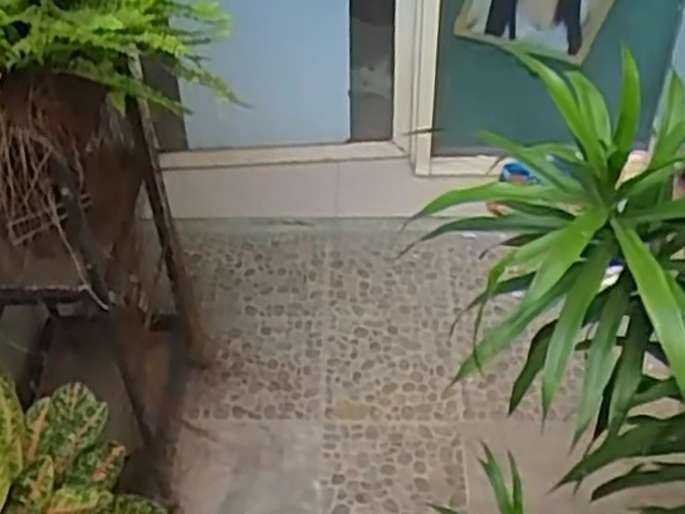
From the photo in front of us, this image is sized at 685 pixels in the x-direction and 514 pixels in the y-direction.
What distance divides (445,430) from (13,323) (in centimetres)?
94.7

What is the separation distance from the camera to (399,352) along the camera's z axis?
210.2 centimetres

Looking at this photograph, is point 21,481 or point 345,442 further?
point 345,442

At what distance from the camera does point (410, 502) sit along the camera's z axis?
5.944ft

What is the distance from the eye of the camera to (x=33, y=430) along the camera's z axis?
1.344 m

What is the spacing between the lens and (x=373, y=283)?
88.45 inches

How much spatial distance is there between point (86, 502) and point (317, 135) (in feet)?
4.883

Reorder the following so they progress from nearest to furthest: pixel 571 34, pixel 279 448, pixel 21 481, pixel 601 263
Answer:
pixel 601 263 < pixel 21 481 < pixel 279 448 < pixel 571 34

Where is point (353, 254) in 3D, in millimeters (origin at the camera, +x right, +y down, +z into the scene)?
(28, -7, 2328)

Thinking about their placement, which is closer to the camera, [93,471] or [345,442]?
[93,471]

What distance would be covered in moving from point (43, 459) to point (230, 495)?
62.4 cm

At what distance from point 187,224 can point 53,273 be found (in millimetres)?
1023

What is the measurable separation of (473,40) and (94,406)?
145.2cm

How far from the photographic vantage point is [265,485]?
71.93 inches

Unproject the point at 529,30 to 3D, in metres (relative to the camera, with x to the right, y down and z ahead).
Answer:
(0.480, -0.582, 2.285)

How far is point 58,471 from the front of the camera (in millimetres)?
1321

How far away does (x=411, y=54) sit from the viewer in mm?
2407

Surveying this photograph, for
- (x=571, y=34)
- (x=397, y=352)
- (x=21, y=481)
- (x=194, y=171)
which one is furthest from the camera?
(x=194, y=171)

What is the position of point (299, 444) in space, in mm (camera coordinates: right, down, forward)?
(-92, 396, 1878)

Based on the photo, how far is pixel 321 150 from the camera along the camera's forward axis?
2525 mm

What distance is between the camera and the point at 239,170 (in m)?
2.567

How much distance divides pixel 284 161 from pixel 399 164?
338 millimetres
